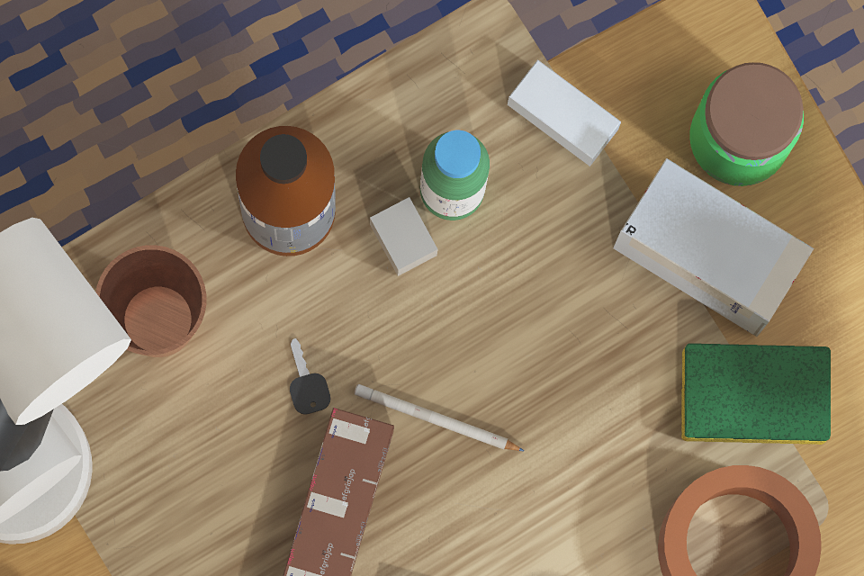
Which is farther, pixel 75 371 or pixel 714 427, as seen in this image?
pixel 714 427

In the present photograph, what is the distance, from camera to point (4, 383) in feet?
6.15

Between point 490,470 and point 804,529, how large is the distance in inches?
8.64

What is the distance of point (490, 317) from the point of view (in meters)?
2.34

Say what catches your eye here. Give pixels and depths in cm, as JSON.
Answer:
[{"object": "pen", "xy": [435, 418], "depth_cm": 232.0}, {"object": "box", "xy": [712, 247], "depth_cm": 228.1}]

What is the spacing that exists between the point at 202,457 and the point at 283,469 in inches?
2.21

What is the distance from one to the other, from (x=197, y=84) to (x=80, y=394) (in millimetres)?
888

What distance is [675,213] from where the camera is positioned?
228.5 centimetres

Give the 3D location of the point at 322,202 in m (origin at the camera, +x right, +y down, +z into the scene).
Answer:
(-0.072, -0.056, 2.219)

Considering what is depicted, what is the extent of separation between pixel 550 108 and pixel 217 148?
0.87 metres

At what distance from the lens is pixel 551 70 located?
2342 millimetres

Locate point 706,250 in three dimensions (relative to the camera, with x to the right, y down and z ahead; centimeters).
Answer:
(18.5, -2.5, 228.1)

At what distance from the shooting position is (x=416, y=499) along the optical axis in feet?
7.61

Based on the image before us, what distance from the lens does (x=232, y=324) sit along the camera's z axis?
7.663 ft

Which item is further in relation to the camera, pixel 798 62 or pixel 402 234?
pixel 798 62

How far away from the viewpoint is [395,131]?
2.36 metres

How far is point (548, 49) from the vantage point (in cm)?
318.6

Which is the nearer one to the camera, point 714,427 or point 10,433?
point 10,433
